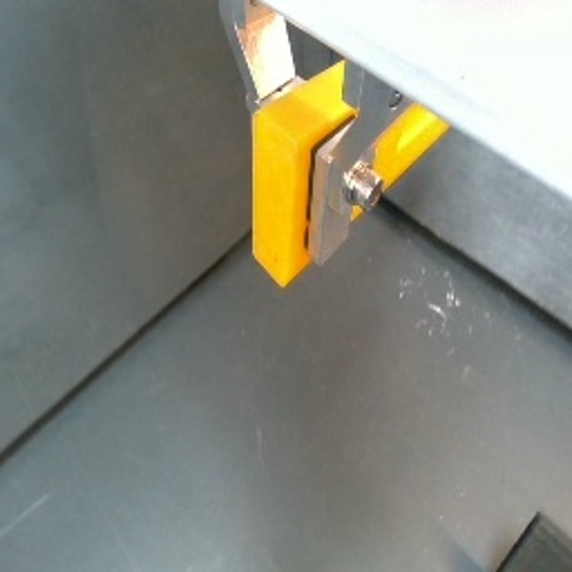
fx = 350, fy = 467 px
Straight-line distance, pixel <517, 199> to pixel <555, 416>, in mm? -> Looks like 109 mm.
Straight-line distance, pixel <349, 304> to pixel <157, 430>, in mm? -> Looks like 137 mm.
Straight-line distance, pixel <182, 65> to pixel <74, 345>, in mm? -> Looks like 151 mm.
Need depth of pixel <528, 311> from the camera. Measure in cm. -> The depth is 24.5 cm.
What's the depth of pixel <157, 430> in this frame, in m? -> Looks like 0.199 m.
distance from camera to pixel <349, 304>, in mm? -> That's 245 mm.
